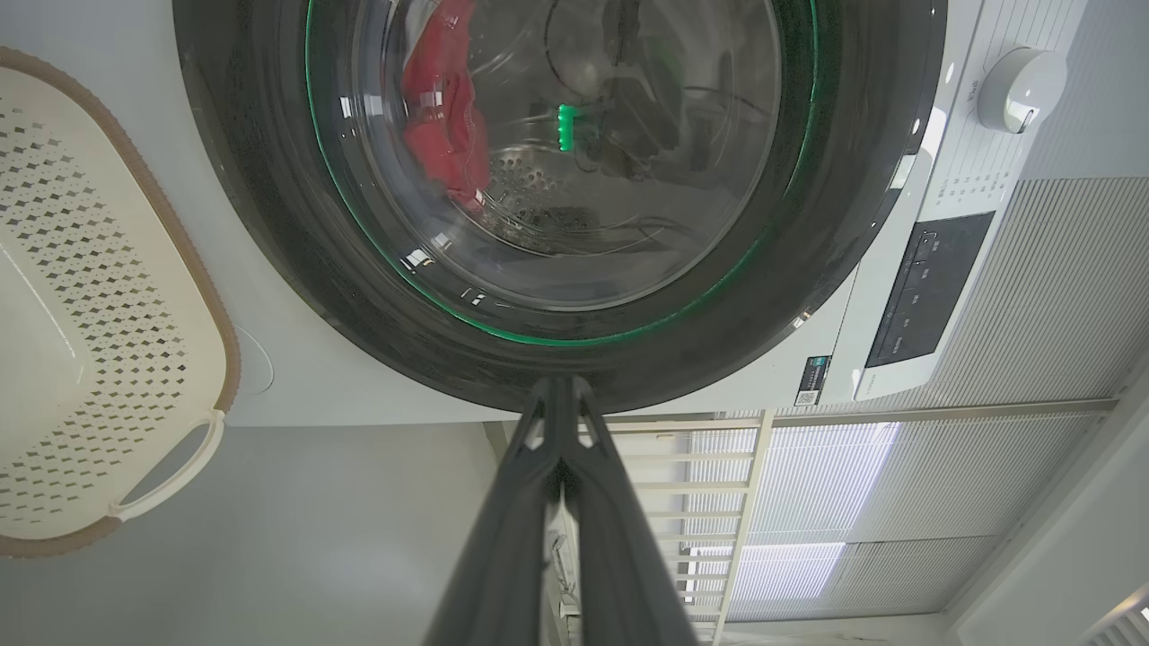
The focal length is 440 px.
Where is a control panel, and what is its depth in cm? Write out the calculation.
Pixel: (925, 288)
Endpoints: (897, 362), (955, 217)
Size in the image = √((955 - 897)² + (362 - 217)²) = 156 px
Physical size ≈ 13.1 cm
Distance = focal length × physical size / size in the image = 440 × 13.1 / 156 = 36.9 cm
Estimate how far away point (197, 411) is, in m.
0.406
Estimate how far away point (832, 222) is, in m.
0.325
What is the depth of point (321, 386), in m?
0.460
